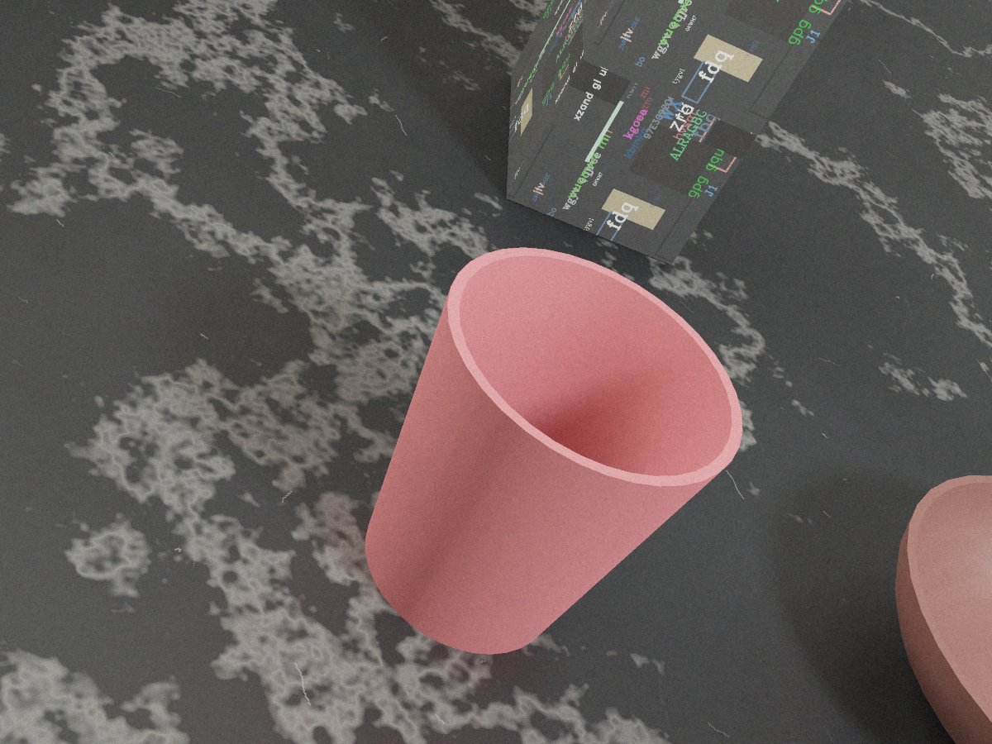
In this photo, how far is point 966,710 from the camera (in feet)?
1.335

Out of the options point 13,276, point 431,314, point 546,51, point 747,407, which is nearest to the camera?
point 13,276

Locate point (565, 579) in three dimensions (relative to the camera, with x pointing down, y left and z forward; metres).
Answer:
(0.050, -0.017, 0.364)

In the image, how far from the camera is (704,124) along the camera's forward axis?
20.91 inches

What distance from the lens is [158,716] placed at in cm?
33.5

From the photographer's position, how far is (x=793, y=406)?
53.9 cm

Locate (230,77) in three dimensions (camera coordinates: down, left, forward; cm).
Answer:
(-10.4, 9.4, 53.3)

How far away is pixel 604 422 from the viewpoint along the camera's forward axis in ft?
1.325

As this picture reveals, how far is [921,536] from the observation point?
18.51 inches

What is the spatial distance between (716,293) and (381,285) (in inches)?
5.86

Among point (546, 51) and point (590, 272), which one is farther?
point (546, 51)

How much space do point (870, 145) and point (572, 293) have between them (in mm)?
393

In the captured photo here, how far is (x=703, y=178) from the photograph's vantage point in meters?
0.546

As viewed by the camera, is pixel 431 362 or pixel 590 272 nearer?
pixel 431 362

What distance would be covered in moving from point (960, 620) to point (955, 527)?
1.16 inches

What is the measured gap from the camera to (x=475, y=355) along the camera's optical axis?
39.3 centimetres

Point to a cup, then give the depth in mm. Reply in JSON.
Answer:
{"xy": [514, 495], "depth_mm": 342}

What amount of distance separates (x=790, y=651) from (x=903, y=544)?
0.152 feet
